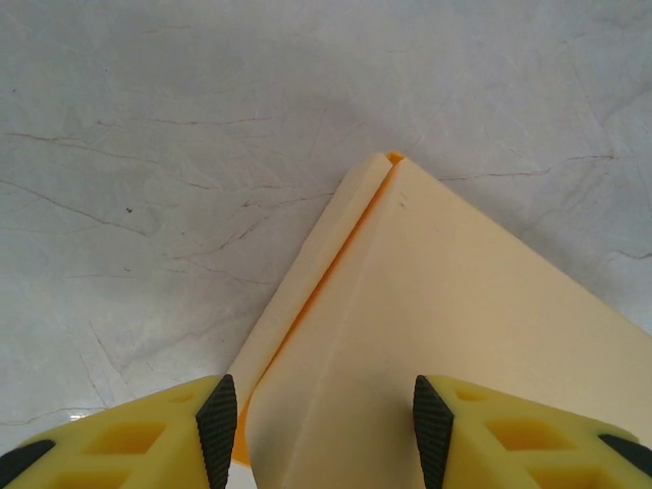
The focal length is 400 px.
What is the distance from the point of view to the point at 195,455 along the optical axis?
66 millimetres

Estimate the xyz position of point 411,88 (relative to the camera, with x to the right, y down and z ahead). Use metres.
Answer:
(0.038, -0.065, 0.165)

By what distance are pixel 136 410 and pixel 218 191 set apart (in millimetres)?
95

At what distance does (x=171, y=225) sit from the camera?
14.9 centimetres

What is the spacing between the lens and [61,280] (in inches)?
5.59

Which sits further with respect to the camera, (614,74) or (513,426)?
(614,74)

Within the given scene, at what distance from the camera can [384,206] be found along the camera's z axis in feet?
0.37

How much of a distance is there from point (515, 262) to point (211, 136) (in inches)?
4.51

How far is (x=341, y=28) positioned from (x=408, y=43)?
28 millimetres

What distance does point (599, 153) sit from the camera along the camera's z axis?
0.613 ft

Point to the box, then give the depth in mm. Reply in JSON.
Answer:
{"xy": [428, 306], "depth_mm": 107}

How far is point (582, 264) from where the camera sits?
18.9 centimetres

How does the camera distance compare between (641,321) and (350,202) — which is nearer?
(350,202)

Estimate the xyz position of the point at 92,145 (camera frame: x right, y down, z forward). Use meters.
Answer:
(-0.081, -0.036, 0.141)

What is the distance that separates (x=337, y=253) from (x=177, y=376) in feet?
0.27

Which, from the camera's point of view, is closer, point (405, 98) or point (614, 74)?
point (405, 98)

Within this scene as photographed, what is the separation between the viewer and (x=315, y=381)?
93 millimetres

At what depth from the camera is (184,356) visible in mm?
153
